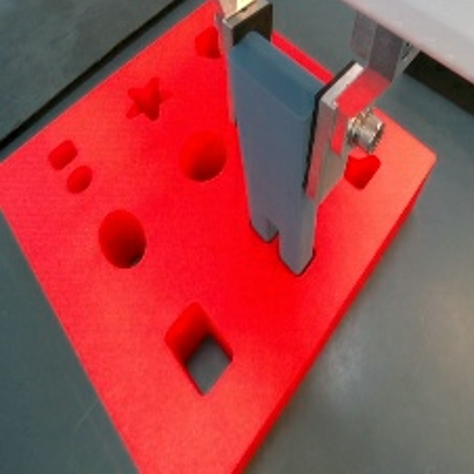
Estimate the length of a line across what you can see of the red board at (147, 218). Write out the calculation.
Physical size ≈ 23.6 cm
Opposite edges: (29, 142), (327, 334)
Size in the image = √((327 − 29)² + (334 − 142)²) = 354 px
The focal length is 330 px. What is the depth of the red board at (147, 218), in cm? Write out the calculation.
Depth = focal length × physical size / size in the image = 330 × 23.6 / 354 = 22.0 cm
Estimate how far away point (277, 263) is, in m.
0.199
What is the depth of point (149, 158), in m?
0.234
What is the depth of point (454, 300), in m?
0.236
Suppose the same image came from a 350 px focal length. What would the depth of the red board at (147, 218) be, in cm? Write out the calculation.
Depth = focal length × physical size / size in the image = 350 × 23.6 / 354 = 23.3 cm
